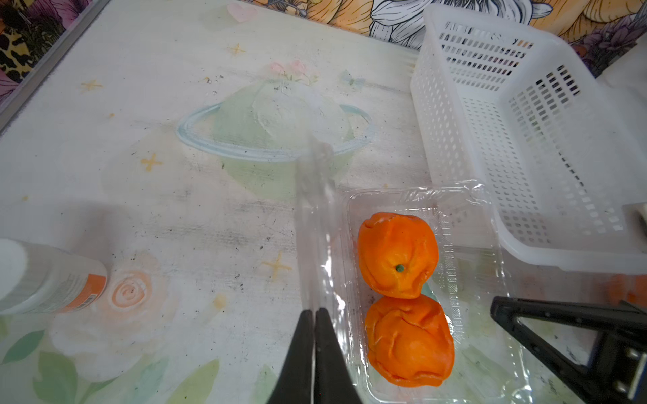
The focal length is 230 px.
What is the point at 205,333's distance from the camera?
0.210 meters

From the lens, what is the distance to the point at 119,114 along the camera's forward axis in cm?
28.0

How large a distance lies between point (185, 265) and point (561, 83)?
592 mm

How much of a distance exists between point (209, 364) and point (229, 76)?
0.337 metres

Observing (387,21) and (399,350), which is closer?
(399,350)

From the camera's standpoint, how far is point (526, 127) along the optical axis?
0.391m

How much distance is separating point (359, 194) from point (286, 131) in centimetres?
12.9

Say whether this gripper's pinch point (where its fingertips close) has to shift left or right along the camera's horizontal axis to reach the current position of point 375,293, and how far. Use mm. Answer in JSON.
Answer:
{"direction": "right", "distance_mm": 65}

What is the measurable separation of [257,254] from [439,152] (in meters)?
0.258

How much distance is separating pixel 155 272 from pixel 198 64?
0.277 m

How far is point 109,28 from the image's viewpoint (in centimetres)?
33.4

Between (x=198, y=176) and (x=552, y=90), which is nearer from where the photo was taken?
(x=198, y=176)

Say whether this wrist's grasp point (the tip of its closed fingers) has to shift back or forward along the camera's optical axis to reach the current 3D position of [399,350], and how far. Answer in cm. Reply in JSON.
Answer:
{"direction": "forward", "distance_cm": 8.8}

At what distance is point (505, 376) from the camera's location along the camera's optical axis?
9.57 inches

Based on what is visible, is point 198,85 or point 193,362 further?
point 198,85

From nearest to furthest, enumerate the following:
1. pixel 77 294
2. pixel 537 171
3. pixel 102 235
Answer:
pixel 77 294, pixel 102 235, pixel 537 171

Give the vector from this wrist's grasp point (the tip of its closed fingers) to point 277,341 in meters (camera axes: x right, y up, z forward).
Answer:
(-0.037, -0.081, 0.123)

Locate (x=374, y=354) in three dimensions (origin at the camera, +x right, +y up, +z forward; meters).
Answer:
(0.050, -0.127, 0.194)

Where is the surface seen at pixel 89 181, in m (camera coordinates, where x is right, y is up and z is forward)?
(-0.244, 0.014, 0.243)

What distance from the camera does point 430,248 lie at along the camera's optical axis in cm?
20.8

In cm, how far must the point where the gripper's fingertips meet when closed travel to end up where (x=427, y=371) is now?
14.4

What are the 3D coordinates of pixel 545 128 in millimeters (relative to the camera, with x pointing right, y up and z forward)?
(374, 102, 370)

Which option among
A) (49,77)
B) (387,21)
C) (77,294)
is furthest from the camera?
(387,21)

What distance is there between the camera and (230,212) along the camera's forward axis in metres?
0.258

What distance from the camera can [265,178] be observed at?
0.282 metres

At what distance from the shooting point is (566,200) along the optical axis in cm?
33.3

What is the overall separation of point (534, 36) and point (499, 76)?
0.207 ft
